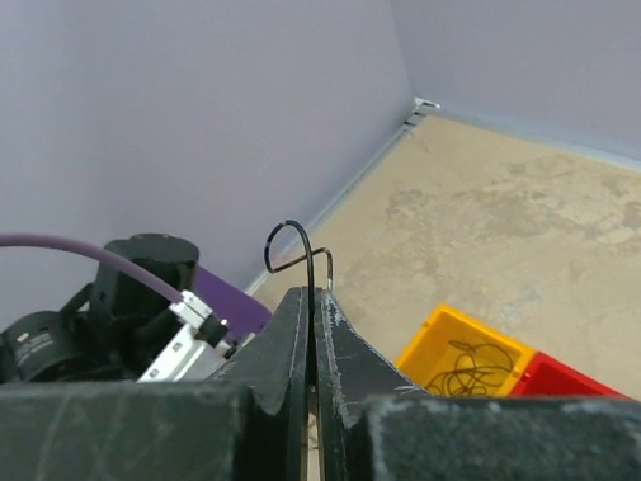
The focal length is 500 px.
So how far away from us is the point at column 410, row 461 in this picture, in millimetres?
Approximately 31 millimetres.
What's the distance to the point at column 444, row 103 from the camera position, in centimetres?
It's 93.3 centimetres away.
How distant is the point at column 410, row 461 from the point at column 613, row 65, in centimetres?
Roughly 76.4 centimetres in a straight line.
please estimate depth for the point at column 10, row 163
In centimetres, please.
Maybe 56.7 centimetres.
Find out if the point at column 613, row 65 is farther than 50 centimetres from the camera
yes
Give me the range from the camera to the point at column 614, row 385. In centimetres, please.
Maybe 54.0 centimetres.
